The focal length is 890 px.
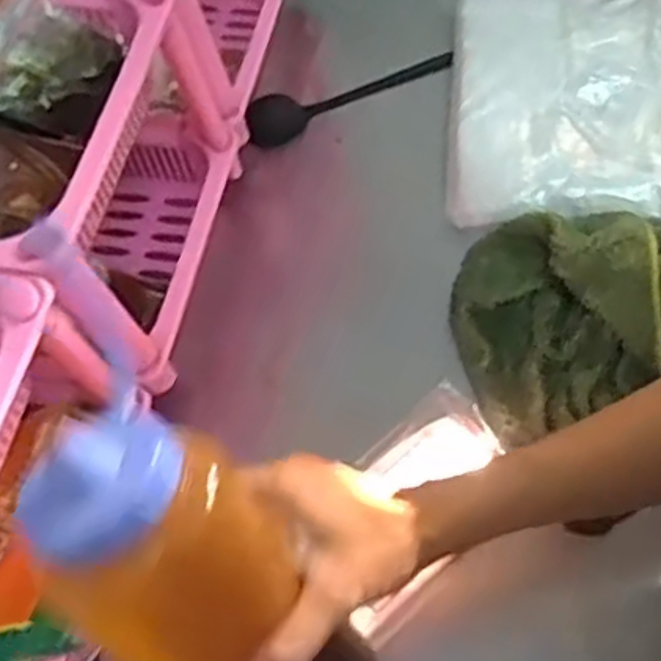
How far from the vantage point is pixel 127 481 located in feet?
1.189

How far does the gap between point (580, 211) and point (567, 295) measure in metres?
0.074

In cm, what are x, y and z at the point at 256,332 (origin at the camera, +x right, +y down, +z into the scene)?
(-5.2, -0.1, 71.4)

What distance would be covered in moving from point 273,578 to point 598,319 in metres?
0.276

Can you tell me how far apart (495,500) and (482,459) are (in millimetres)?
119

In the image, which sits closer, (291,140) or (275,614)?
(275,614)

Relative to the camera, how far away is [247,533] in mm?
406

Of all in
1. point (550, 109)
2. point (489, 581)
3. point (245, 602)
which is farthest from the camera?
point (550, 109)

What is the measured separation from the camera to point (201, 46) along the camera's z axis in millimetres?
605

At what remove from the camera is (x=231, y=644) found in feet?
1.325

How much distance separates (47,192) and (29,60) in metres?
0.090

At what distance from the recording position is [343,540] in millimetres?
424

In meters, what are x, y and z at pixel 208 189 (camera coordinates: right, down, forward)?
(-0.085, -0.105, 0.672)

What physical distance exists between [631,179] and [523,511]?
0.958 ft

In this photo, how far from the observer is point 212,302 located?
71.6cm

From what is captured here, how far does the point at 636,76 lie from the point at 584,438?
34.9cm

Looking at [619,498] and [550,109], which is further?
[550,109]

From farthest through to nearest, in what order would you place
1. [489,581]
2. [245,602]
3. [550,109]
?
[550,109] > [489,581] > [245,602]

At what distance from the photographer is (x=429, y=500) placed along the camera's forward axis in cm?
43.4

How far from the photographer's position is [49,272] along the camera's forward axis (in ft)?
1.521

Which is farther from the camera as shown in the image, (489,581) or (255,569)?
(489,581)

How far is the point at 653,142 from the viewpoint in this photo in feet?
2.111

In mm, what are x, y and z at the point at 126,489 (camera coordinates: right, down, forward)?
(-73, 58, 360)
